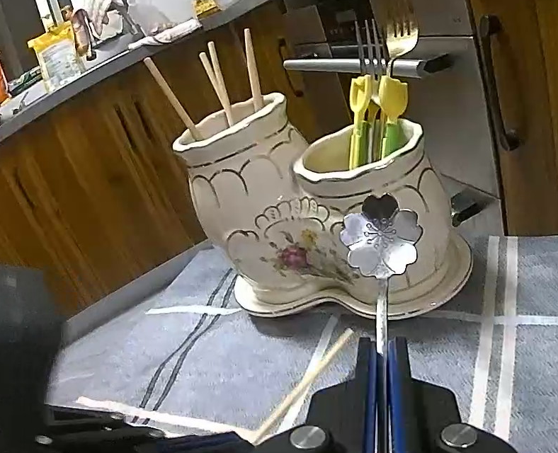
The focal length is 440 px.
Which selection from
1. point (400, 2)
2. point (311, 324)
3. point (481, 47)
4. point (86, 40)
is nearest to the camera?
point (311, 324)

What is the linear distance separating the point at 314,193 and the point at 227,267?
0.666 ft

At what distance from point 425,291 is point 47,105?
129.6cm

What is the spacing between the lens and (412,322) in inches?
10.86

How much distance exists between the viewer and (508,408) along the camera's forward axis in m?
0.190

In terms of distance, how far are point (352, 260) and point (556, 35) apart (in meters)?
0.320

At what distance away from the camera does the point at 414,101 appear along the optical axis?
578 mm

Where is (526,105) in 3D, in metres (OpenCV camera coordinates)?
(0.244, -0.128, 0.378)

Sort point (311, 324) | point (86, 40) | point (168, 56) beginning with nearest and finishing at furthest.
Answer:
point (311, 324)
point (168, 56)
point (86, 40)

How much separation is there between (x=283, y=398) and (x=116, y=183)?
4.050ft

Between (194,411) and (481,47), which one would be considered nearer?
(194,411)

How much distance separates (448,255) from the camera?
266 millimetres

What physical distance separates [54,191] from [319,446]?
1.434 metres

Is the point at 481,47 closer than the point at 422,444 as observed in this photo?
No

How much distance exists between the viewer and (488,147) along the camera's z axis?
0.473m

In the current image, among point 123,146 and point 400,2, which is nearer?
point 400,2

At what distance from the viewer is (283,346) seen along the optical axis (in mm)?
307

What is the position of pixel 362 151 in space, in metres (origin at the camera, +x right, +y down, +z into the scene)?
(0.054, -0.049, 0.278)

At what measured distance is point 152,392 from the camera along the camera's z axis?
316 mm

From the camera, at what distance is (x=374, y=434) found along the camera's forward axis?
0.262 ft

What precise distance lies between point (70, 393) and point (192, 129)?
1257 millimetres

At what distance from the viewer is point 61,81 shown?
5.158 feet

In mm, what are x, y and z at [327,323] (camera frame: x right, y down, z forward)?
(34, 70, 310)
